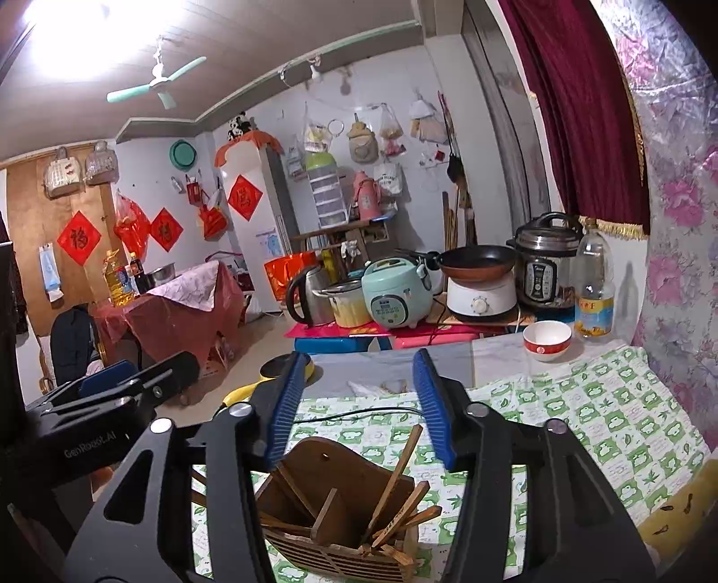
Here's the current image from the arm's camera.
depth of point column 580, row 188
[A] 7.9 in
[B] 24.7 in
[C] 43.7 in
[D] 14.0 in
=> B
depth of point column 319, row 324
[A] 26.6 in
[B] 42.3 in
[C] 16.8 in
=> B
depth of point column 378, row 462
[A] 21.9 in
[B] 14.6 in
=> B
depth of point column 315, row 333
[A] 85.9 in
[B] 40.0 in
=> B
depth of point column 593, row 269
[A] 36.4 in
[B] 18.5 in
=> B
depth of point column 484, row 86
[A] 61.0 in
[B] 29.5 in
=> A
